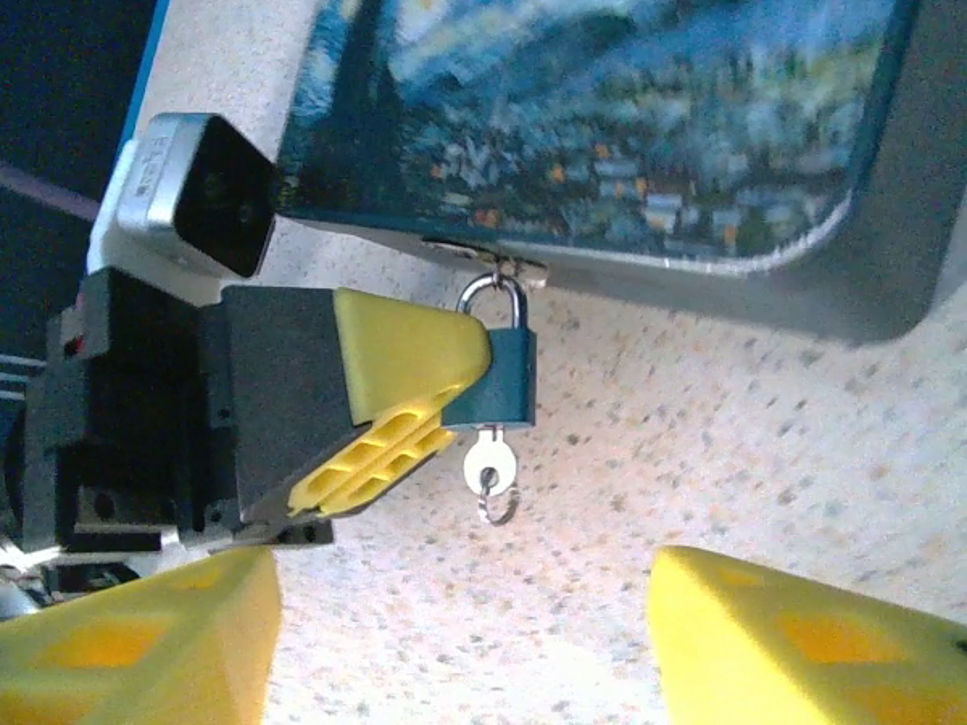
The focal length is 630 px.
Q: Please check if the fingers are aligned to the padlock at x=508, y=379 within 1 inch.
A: yes
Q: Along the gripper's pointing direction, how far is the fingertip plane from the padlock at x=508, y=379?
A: 0.072 meters or so.
